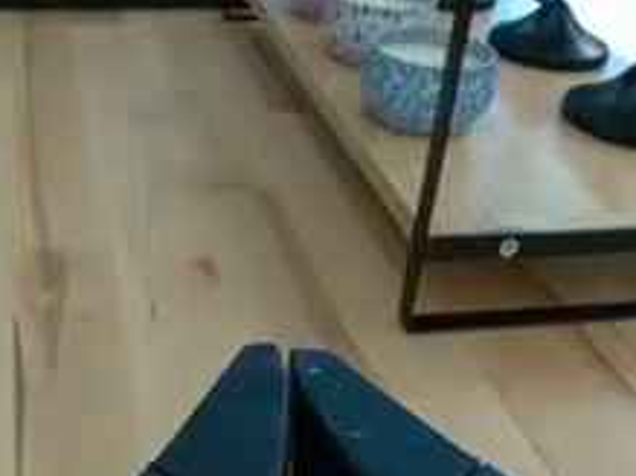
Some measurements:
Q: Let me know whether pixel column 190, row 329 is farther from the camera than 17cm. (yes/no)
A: yes
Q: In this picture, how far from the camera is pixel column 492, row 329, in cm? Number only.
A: 40.2
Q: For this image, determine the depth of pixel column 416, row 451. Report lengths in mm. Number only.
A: 79
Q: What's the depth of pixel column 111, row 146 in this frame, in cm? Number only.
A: 51.1
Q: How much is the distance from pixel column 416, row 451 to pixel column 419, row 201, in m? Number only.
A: 0.293
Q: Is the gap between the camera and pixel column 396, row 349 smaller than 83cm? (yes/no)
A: yes
